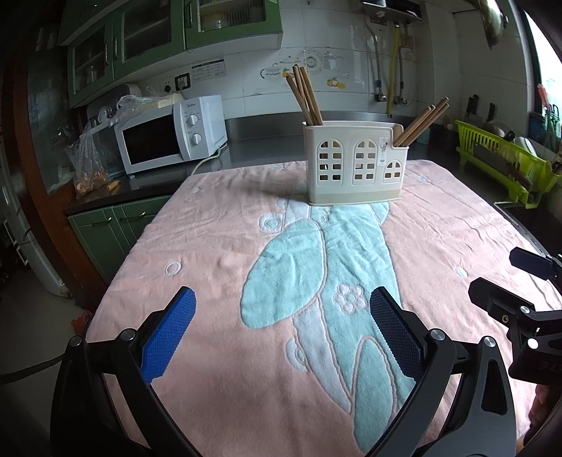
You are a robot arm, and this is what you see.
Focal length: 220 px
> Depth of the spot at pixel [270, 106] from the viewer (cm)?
It's roughly 98.1 centimeters from the lens.
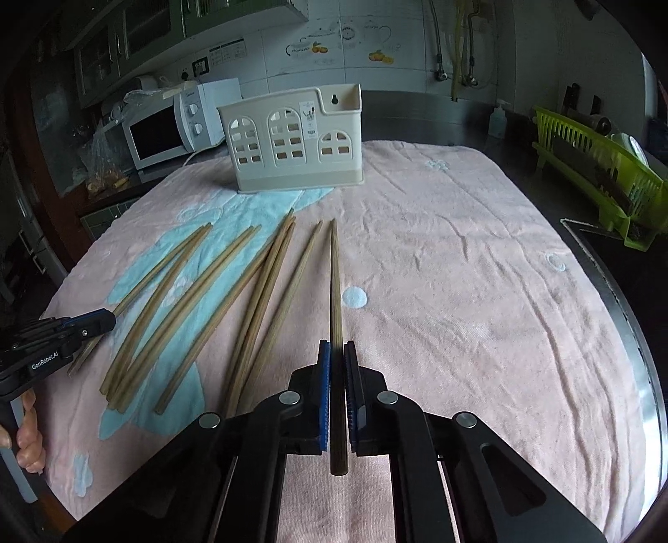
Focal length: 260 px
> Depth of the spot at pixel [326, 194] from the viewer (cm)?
It's roughly 32.9 centimeters from the lens.
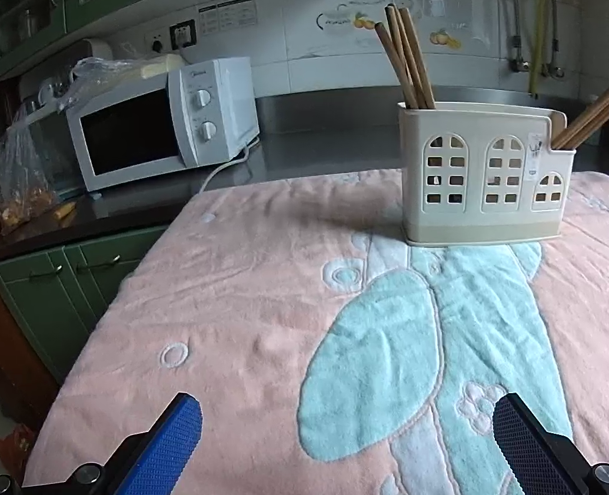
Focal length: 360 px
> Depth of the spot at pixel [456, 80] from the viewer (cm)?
It's roughly 98.5 centimeters from the lens.
